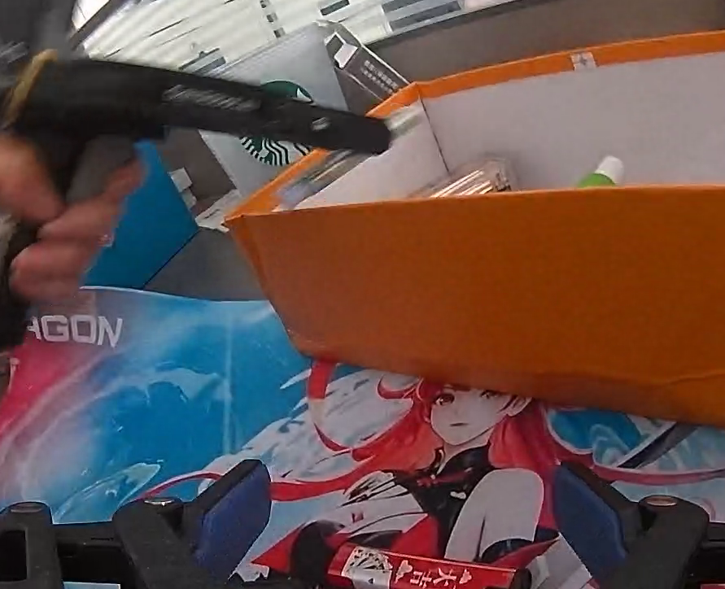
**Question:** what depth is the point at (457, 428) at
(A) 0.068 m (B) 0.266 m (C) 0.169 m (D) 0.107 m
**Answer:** B

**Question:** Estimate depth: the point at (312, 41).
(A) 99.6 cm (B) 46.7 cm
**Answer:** B

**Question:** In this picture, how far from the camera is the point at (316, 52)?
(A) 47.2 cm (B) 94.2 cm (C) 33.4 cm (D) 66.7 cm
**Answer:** A

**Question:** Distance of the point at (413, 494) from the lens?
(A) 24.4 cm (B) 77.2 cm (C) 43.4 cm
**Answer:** A

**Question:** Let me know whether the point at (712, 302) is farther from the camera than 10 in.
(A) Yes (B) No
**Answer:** B

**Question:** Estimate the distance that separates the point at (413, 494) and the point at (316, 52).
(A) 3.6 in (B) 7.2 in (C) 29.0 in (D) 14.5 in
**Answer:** D

